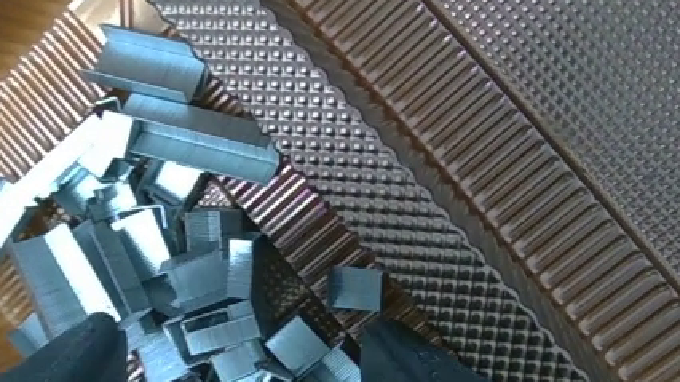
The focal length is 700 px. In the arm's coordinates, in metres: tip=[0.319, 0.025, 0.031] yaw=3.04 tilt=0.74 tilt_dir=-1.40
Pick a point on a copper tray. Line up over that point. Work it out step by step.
Copper tray: at (578, 64)
Spot straight below the gripper: (262, 307)
Gap right in the image ≈ 0.070 m
Gap up in the image ≈ 0.056 m
Image right, in the arm's axes = (cos(yaw), sin(yaw)) = (cos(3.04), sin(3.04)) = (-0.995, 0.101)
Image up, in the arm's axes = (-sin(yaw), cos(yaw)) = (-0.101, -0.995)
Move = gap right * image right + gap up * image up = 0.070 * (-0.995, 0.101) + 0.056 * (-0.101, -0.995) = (-0.075, -0.049) m
Goal = tip + move = (0.319, 0.025) + (-0.075, -0.049) = (0.244, -0.024) m
Length of the move = sqrt((-0.075)^2 + (-0.049)^2) = 0.090 m
Lined up already (within 0.02 m)? 0.090 >= 0.02, so no
